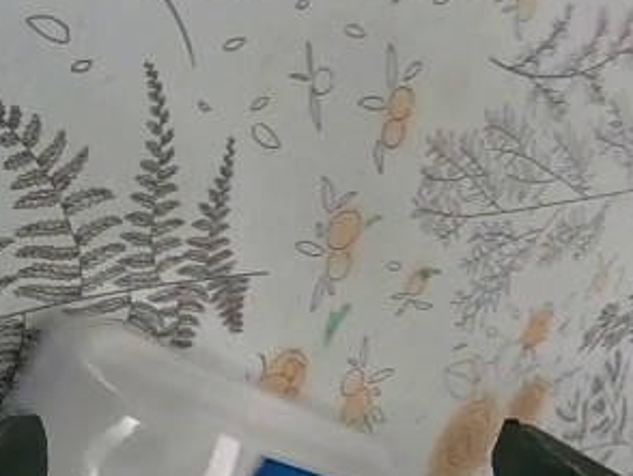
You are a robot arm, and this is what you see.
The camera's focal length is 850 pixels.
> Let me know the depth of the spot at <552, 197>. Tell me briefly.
30.6 cm, roughly.
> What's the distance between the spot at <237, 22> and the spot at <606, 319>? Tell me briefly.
25.3 cm or so.
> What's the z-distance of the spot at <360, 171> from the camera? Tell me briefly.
Roughly 22.8 cm.
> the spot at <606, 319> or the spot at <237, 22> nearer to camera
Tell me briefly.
Closer: the spot at <237, 22>
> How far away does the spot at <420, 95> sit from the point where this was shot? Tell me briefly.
Maybe 23.7 cm.
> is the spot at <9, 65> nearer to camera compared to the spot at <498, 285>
yes
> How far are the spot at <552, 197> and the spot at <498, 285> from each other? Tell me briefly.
Best guess: 3.8 cm.
